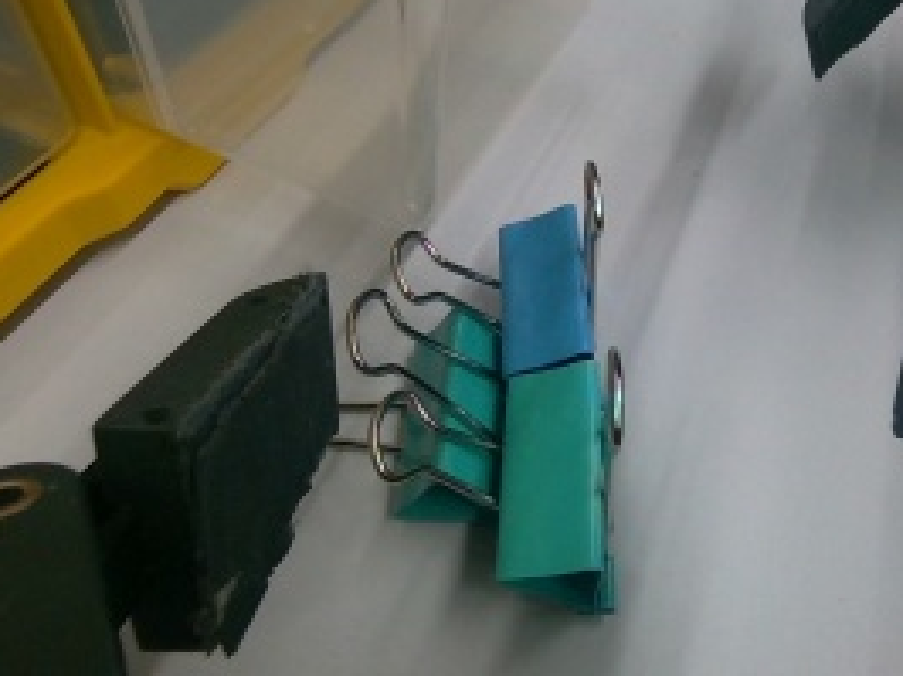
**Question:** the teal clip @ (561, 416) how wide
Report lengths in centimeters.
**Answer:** Approx. 2.1 cm

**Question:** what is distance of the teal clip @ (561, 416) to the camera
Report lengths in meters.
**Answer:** Approx. 0.147 m

